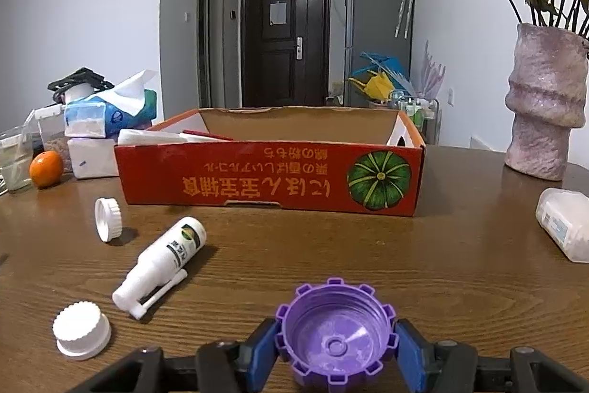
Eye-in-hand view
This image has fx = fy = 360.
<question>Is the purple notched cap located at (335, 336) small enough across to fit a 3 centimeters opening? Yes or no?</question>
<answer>No</answer>
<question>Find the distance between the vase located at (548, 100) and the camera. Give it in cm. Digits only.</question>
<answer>43.1</answer>
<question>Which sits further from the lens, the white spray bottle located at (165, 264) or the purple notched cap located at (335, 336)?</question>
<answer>white spray bottle</answer>
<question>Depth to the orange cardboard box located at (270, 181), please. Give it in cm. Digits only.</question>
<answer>34.3</answer>
